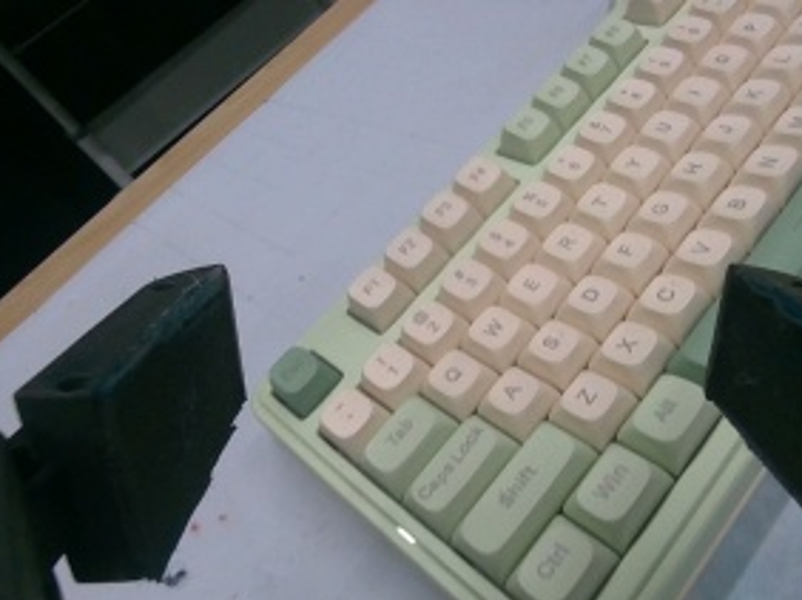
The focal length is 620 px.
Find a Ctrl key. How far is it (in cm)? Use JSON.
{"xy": [567, 564], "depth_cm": 14.1}
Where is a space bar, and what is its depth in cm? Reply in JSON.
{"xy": [800, 240], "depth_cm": 16.7}
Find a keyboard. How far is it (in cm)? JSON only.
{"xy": [752, 132], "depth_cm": 19.6}
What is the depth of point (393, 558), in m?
0.19
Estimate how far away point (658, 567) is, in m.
0.14
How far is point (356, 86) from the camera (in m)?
0.38
